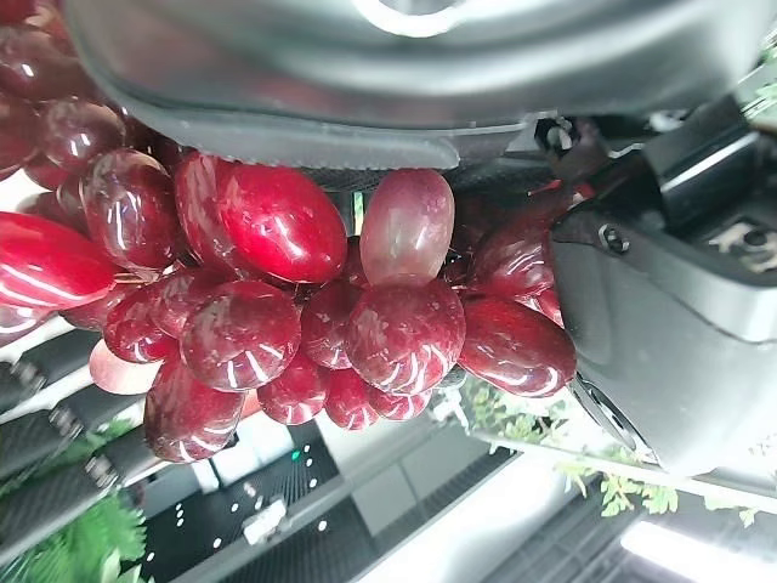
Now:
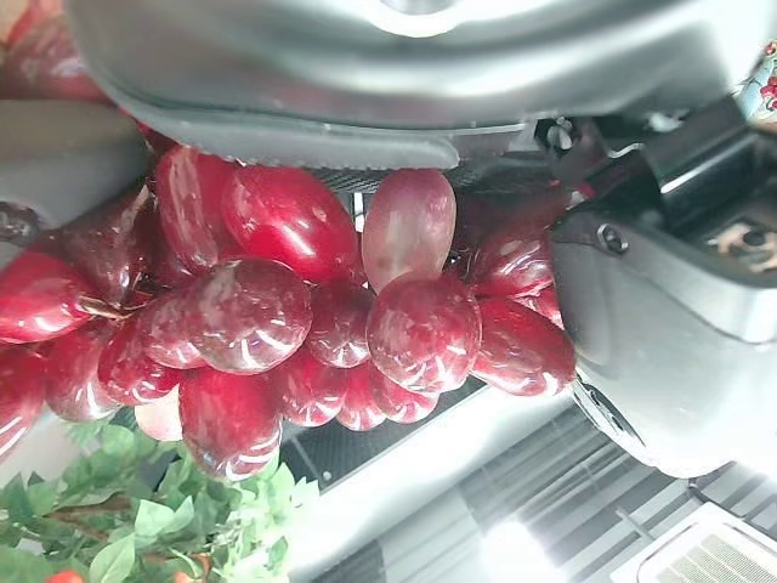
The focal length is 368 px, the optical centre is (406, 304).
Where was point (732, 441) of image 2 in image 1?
on the gripper
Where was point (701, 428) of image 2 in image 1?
on the gripper
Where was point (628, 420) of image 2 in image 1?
on the gripper
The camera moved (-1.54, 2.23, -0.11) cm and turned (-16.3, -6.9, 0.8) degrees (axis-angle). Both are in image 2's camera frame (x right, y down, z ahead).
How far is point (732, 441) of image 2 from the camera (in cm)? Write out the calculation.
Same point in image 1: it moves with the camera, so can't triangulate
Depth by eye ≈ 7.1 cm
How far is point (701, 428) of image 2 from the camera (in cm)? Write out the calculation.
Same point in image 1: it moves with the camera, so can't triangulate
Depth by eye ≈ 7.3 cm
